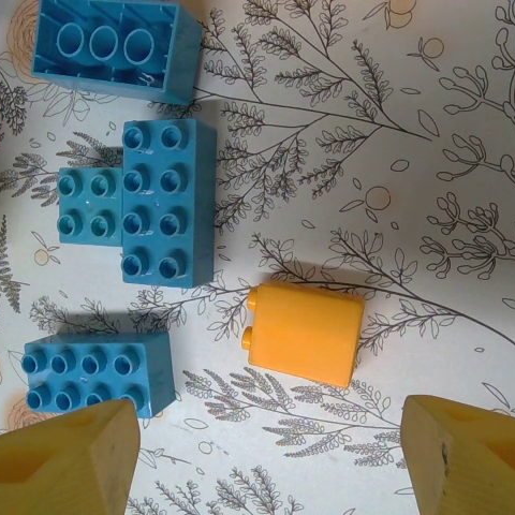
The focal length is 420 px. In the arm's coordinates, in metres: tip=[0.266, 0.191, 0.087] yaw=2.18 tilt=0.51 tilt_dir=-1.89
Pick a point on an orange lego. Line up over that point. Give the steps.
Orange lego: pixel (303, 335)
Where the gripper would land: (321, 351)
Gap right in the picture ≈ -0.006 m
Gap up in the picture ≈ 0.005 m
Picture right, in the arm's axes = (cos(yaw), sin(yaw)) = (cos(2.18), sin(2.18)) = (-0.572, 0.820)
Picture up, in the arm's axes = (-sin(yaw), cos(yaw)) = (-0.820, -0.572)
Move = gap right × picture right + gap up × picture up = -0.006 × (-0.572, 0.820) + 0.005 × (-0.820, -0.572) = (-0.001, -0.008) m
Target = tip + move = (0.266, 0.191) + (-0.001, -0.008) = (0.265, 0.183) m
Distance to move = √((-0.001)² + (-0.008)²) = 0.008 m
Lined up before moving (within 0.02 m)? 0.008 < 0.02, so yes
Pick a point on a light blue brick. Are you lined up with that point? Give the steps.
Light blue brick: pixel (170, 155)
Where the gripper would land: (321, 351)
Gap right in the picture ≈ -0.056 m
Gap up in the picture ≈ 0.072 m
Picture right, in the arm's axes = (cos(yaw), sin(yaw)) = (cos(2.18), sin(2.18)) = (-0.572, 0.820)
Picture up, in the arm's axes = (-sin(yaw), cos(yaw)) = (-0.820, -0.572)
Move = gap right × picture right + gap up × picture up = -0.056 × (-0.572, 0.820) + 0.072 × (-0.820, -0.572) = (-0.027, -0.087) m
Target = tip + move = (0.266, 0.191) + (-0.027, -0.087) = (0.239, 0.104) m
Distance to move = √((-0.027)² + (-0.087)²) = 0.091 m
Lined up (within 0.02 m)? 0.091 ≥ 0.02, so no
